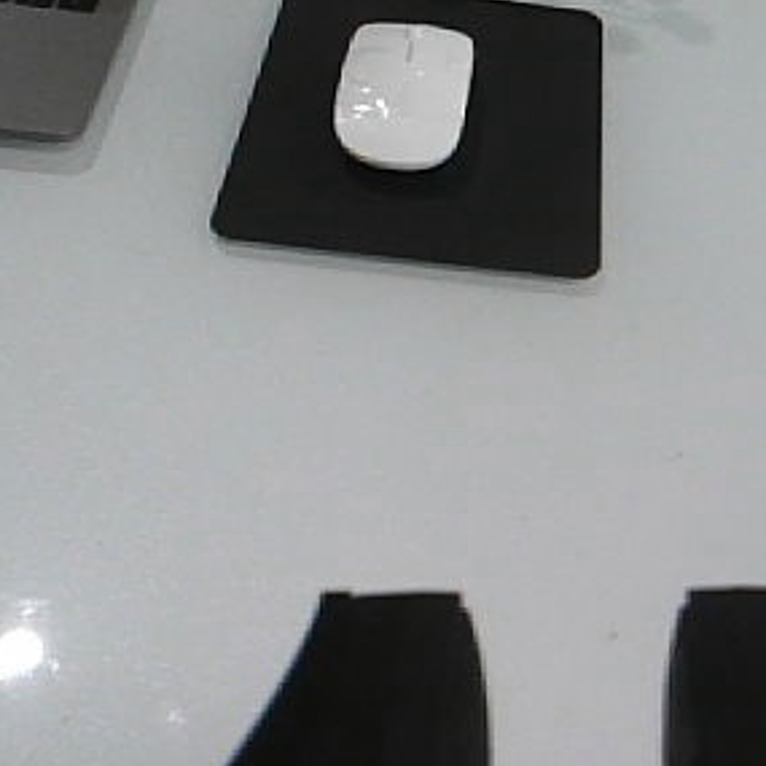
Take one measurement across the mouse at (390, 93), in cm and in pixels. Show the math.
Actual size ≈ 5.9 cm
Endpoints: (336, 86), (466, 105)
Size in pixels = √((466 - 336)² + (105 - 86)²) = 131 px
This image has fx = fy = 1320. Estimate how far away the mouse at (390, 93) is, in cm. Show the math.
Distance from the camera = focal length · actual size / size in pixels = 1320 · 5.9 / 131 = 59.5 cm
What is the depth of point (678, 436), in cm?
50.1
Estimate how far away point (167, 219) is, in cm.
54.9
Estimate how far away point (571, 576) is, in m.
0.45
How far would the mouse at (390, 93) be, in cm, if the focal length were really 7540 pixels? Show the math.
Distance from the camera = focal length · actual size / size in pixels = 7540 · 5.9 / 131 = 339.6 cm
